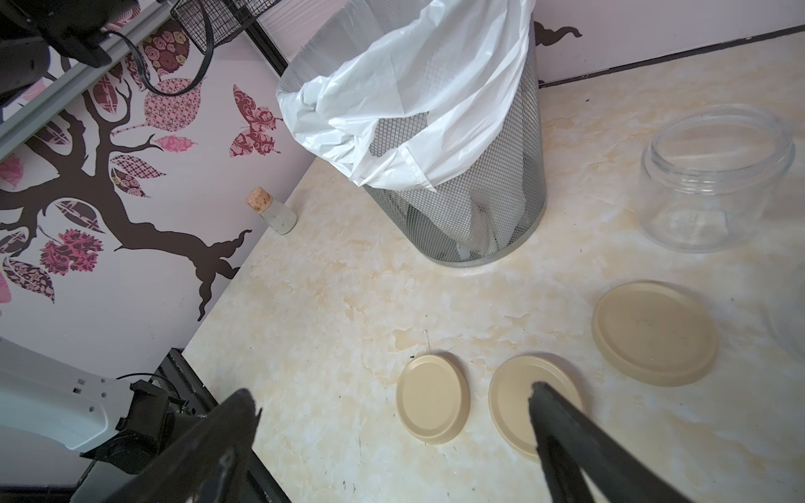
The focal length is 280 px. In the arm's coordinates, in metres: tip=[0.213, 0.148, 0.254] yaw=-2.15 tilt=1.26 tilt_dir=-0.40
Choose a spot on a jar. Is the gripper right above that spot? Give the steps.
Jar: pixel (717, 161)
Going straight down, the gripper lands at: (528, 481)
Error right in the image ~ 0.229 m
Error up in the image ~ 0.187 m
Image right, in the arm's axes = (cos(yaw), sin(yaw)) = (cos(-2.15), sin(-2.15)) = (-0.547, -0.837)
Image up, in the arm's axes = (-sin(yaw), cos(yaw)) = (0.837, -0.547)
Move = error right * image right + error up * image up = 0.229 * (-0.547, -0.837) + 0.187 * (0.837, -0.547) = (0.031, -0.294) m
New position = tip + move = (0.213, 0.148) + (0.031, -0.294) = (0.244, -0.146) m
Distance to move = sqrt(0.031**2 + (-0.294)**2) = 0.296 m
Lined up (within 0.02 m)? 0.296 >= 0.02, so no
